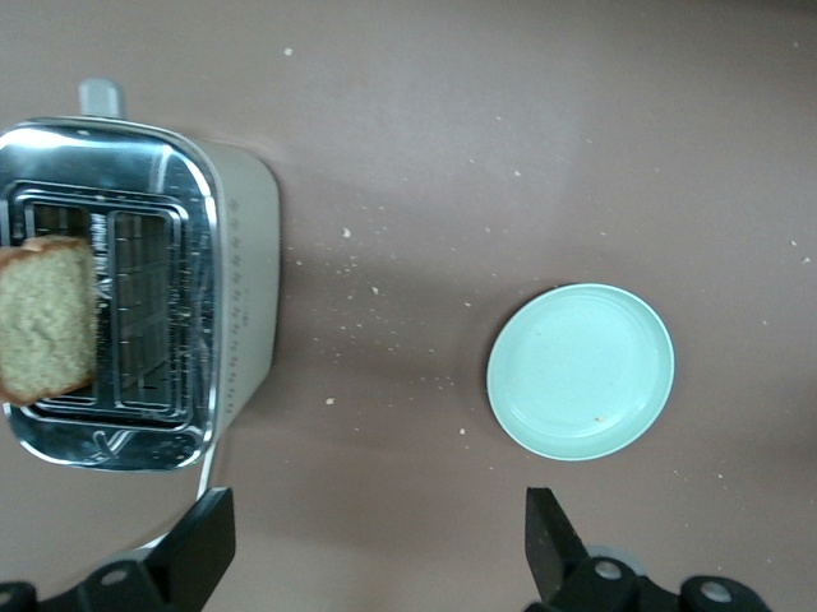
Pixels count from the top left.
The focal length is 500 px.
If you covered the half of the photo that does show the toaster, which half would stay visible, left or right?
(A) left
(B) right
Answer:
B
To move the toaster to the centre of the picture, should it be slid left or right?
(A) left
(B) right
Answer:
B
